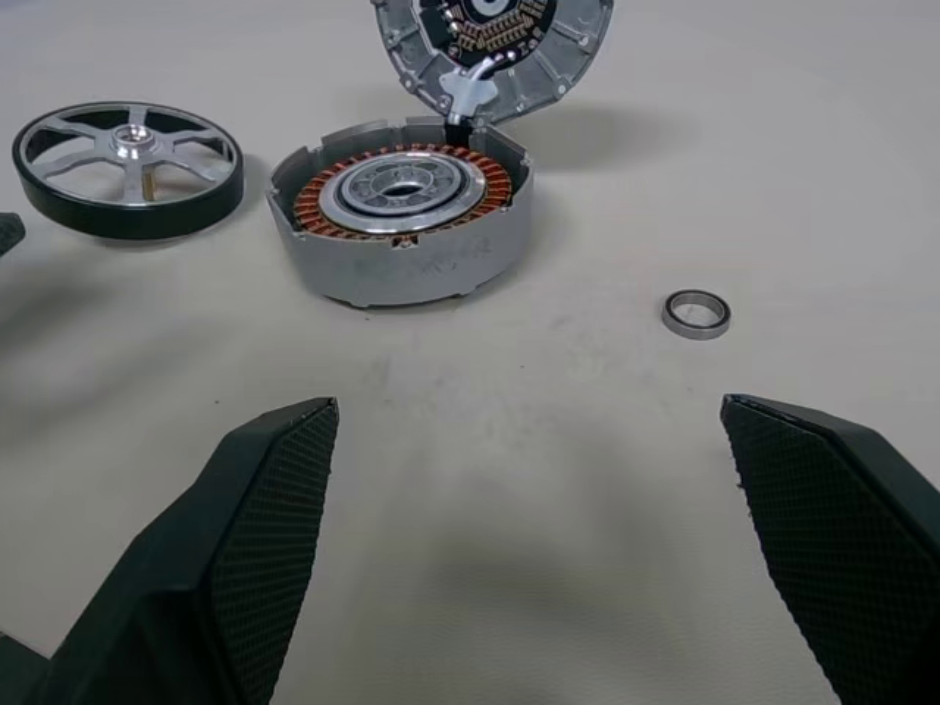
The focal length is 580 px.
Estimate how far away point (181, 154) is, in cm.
24.0
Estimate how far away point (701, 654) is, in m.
0.11
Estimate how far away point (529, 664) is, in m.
0.11
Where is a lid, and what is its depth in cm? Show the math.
Location: (488, 62)
Edge pixels: (392, 63), (591, 63)
Apparent size = 591 − 392 = 199 px
Physical size ≈ 7.8 cm
Distance = focal length × physical size ÷ apparent size = 580 × 7.8 ÷ 199 = 22.7 cm
